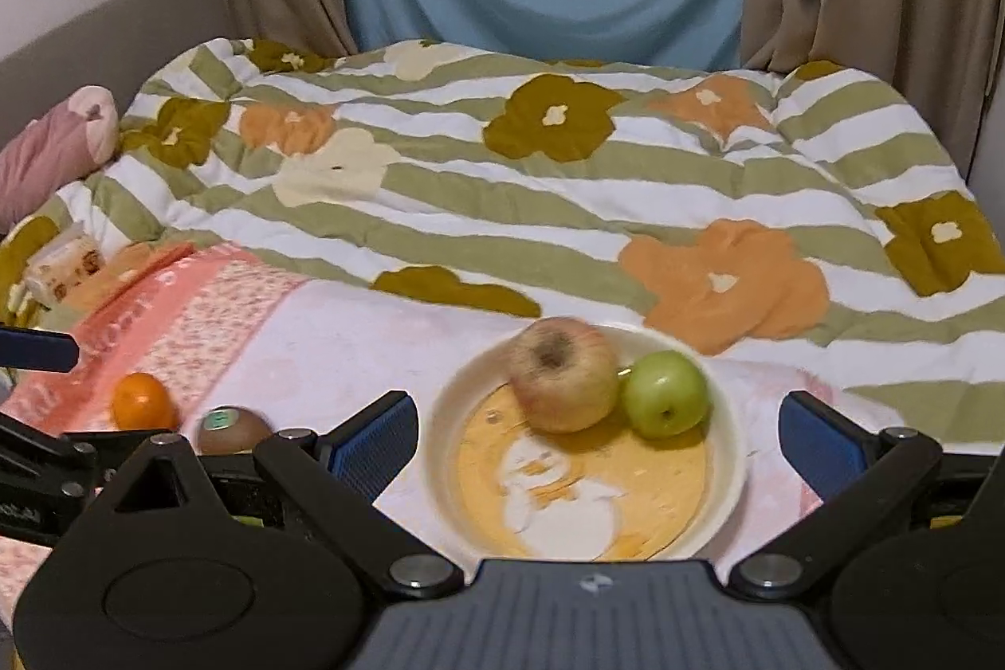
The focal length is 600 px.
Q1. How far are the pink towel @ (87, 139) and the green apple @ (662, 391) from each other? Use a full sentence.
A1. The estimated distance from the green apple @ (662, 391) to the pink towel @ (87, 139) is 1207 millimeters.

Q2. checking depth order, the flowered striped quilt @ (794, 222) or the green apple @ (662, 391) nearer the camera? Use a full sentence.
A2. Of the flowered striped quilt @ (794, 222) and the green apple @ (662, 391), the camera is closer to the green apple.

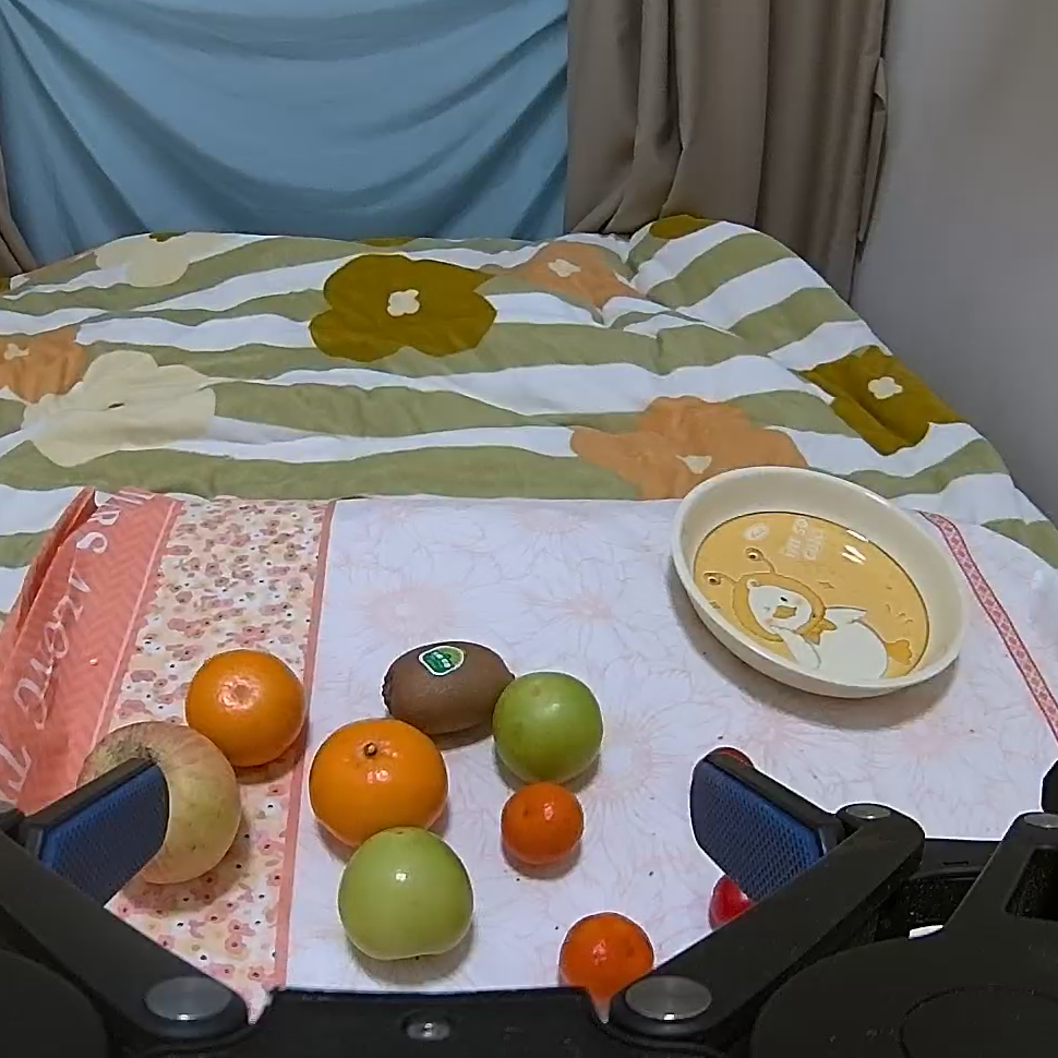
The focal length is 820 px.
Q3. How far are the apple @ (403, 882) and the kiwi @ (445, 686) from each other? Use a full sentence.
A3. The estimated distance from the kiwi @ (445, 686) to the apple @ (403, 882) is 113 millimeters.

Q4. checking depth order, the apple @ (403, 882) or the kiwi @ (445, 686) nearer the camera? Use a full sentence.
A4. Of the apple @ (403, 882) and the kiwi @ (445, 686), the camera is closer to the apple.

